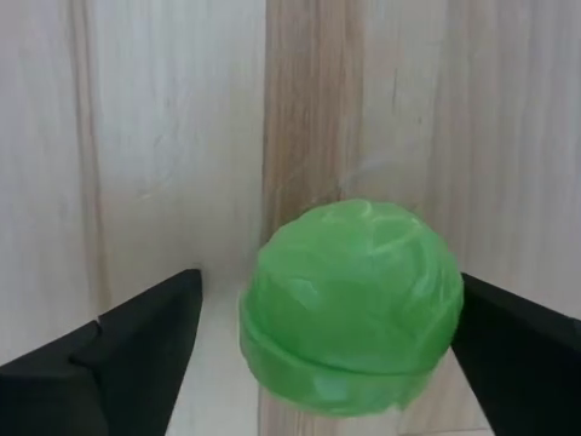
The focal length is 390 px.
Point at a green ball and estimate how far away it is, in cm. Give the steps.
Location: (350, 308)
Opposite edges: (309, 411), (393, 203)
Apparent span = √((393 - 309)² + (411 - 203)²) = 224 px
Actual span ≈ 4.8 cm
Depth = focal length · actual span / apparent span = 390 · 4.8 / 224 = 8.4 cm
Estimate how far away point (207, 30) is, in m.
0.09
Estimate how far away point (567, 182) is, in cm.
11.0
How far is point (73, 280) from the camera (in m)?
0.10
